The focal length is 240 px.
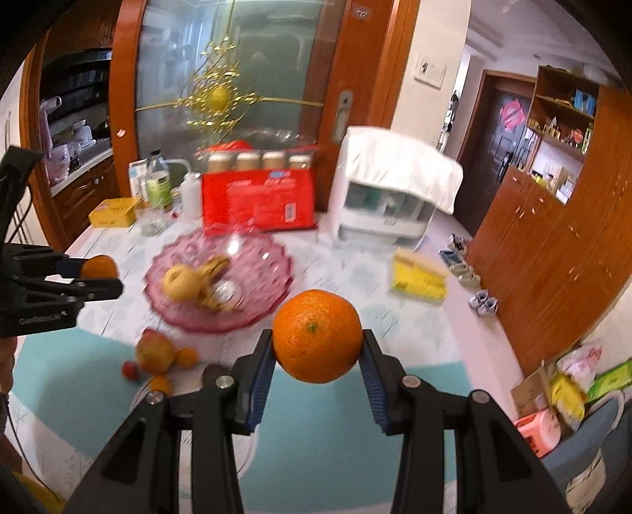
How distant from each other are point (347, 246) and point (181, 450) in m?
0.568

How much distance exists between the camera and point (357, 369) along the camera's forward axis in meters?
0.378

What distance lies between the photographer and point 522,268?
4.411ft

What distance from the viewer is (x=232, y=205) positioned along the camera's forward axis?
52.8 centimetres

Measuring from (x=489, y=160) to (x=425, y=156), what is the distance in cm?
270.4

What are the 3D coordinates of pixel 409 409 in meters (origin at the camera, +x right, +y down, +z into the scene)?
(0.031, 0.047, 0.068)

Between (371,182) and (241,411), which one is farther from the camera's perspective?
(371,182)

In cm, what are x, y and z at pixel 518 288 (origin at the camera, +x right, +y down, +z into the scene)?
(155.1, 12.5, 137.9)

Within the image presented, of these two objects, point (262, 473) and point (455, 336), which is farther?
point (455, 336)

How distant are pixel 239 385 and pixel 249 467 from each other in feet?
0.913

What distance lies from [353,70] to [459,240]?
7.218 ft

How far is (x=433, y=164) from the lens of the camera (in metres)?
0.469

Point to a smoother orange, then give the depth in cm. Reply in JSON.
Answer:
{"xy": [317, 337], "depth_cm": 9.9}

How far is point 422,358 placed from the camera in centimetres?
40.8

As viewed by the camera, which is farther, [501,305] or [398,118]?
[501,305]

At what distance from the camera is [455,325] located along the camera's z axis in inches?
18.79

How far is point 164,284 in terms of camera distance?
350 mm

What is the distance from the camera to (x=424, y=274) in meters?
0.497
